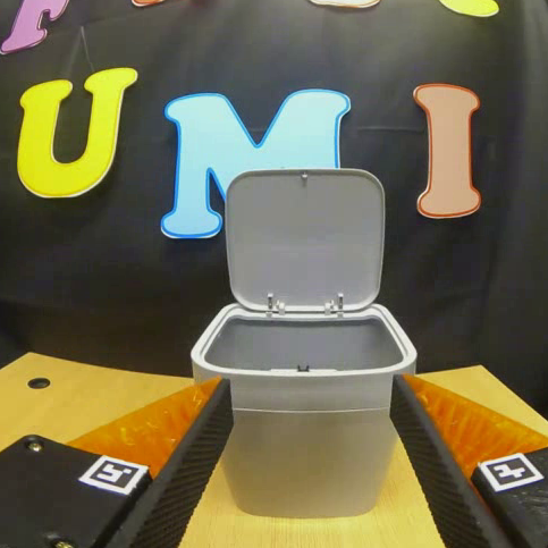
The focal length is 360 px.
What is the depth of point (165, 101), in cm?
61.0
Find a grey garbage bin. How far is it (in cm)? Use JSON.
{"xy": [310, 348], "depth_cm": 45.2}
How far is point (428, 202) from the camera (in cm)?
66.4
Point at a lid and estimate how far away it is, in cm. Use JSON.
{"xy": [304, 212], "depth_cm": 42.4}
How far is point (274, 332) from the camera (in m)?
0.45
